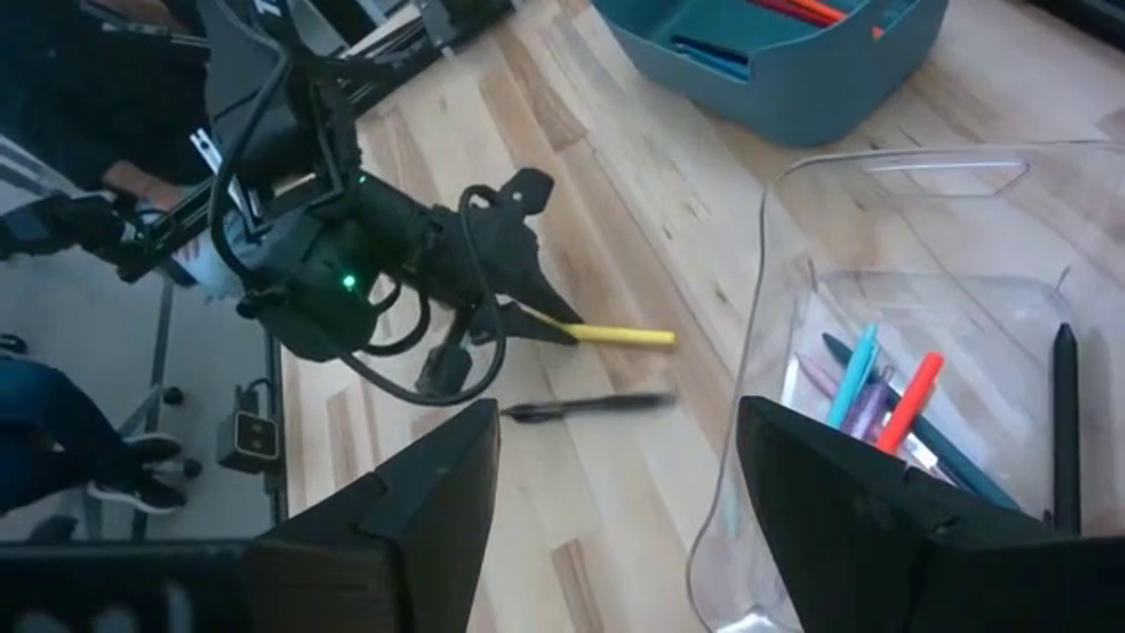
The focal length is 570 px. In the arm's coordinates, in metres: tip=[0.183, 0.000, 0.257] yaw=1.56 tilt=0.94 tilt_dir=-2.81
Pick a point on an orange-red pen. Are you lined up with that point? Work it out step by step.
Orange-red pen: at (911, 403)
Going straight down, the gripper lands at: (778, 565)
Offset right in the image ≈ 0.087 m
Offset up in the image ≈ 0.080 m
Image right, in the arm's axes = (cos(yaw), sin(yaw)) = (cos(1.56), sin(1.56)) = (0.011, 1.000)
Image up, in the arm's axes = (-sin(yaw), cos(yaw)) = (-1.000, 0.011)
Move = offset right * image right + offset up * image up = 0.087 * (0.011, 1.000) + 0.080 * (-1.000, 0.011) = (-0.079, 0.088) m
Goal = tip + move = (0.183, 0.000) + (-0.079, 0.088) = (0.104, 0.088) m
Distance to move = sqrt((-0.079)^2 + 0.088^2) = 0.118 m
Lined up (within 0.02 m)? 0.118 >= 0.02, so no
